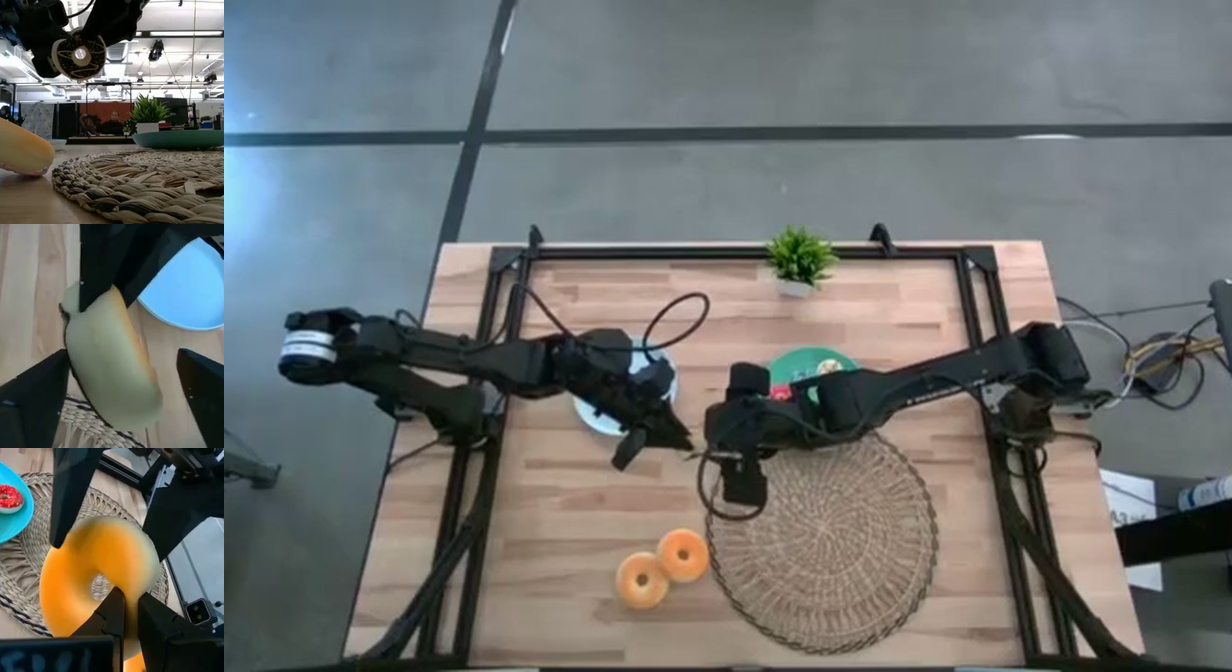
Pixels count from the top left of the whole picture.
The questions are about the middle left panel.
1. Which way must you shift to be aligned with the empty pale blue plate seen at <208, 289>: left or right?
right
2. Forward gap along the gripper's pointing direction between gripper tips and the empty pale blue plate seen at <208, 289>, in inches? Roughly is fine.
9 in
